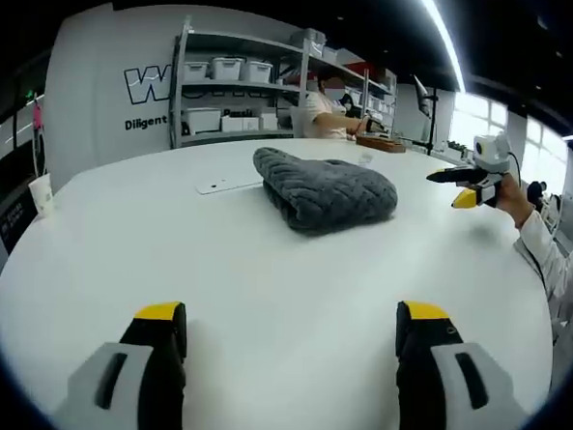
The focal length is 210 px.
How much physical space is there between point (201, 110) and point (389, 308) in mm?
2299

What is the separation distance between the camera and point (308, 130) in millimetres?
1398

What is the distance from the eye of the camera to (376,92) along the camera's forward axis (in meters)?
3.789

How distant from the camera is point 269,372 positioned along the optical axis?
9.4cm

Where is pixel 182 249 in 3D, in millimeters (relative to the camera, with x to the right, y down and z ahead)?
(-111, 37, 194)

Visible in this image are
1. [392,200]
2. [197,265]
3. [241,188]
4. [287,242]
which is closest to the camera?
[197,265]

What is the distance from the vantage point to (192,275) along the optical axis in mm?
163

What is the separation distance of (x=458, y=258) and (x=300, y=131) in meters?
1.472

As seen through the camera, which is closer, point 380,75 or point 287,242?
point 287,242

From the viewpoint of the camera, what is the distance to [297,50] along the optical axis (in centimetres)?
195.3

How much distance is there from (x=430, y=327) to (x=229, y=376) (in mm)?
114

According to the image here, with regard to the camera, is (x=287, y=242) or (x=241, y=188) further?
(x=241, y=188)

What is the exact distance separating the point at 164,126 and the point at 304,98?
173.6 centimetres

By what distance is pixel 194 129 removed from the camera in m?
1.886

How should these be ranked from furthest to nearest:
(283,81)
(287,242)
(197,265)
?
(283,81) → (287,242) → (197,265)

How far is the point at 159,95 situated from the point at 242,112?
117.3 cm

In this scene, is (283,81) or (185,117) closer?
(185,117)

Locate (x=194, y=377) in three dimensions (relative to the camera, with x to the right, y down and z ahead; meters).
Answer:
(-0.055, 0.096, 0.083)

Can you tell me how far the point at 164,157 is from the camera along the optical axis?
24.61 inches

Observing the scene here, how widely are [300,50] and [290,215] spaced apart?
2.702 metres

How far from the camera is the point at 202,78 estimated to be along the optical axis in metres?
1.634

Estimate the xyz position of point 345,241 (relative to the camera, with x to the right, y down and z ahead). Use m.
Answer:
(0.068, 0.030, 0.229)

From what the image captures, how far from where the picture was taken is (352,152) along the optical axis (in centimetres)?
88.6
